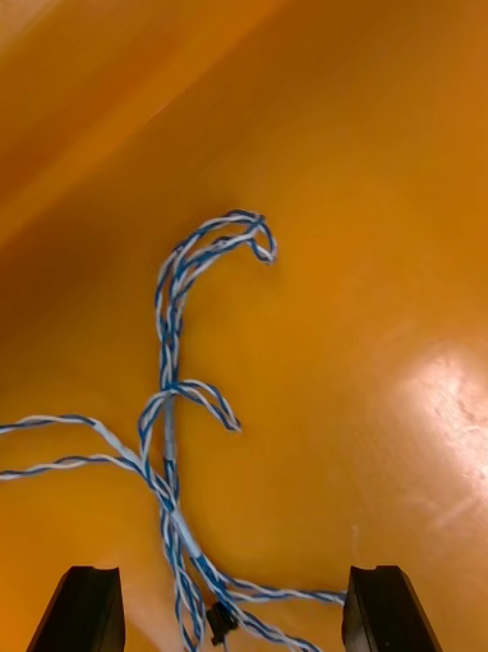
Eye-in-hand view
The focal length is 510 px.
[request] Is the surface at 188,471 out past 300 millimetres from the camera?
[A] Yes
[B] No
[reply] [B] No
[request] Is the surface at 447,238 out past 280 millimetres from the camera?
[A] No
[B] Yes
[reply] [A] No
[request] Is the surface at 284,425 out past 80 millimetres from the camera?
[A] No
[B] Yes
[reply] [B] Yes
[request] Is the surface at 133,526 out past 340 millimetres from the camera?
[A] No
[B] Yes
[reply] [A] No
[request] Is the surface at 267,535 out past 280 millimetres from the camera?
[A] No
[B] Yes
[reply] [A] No
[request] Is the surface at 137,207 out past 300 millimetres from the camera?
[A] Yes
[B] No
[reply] [B] No
